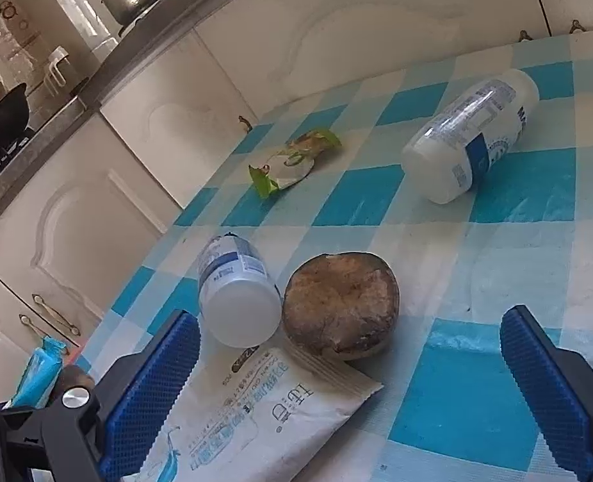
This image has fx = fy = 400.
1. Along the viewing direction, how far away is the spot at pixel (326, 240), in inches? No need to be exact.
roughly 10 in
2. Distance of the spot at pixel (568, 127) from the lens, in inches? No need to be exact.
roughly 7 in
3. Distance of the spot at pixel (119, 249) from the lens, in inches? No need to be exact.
roughly 32 in
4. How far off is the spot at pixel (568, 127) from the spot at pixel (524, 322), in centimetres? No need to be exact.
roughly 16 cm
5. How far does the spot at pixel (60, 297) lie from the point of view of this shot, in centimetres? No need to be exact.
roughly 72 cm
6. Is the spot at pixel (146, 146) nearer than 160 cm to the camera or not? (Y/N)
Y
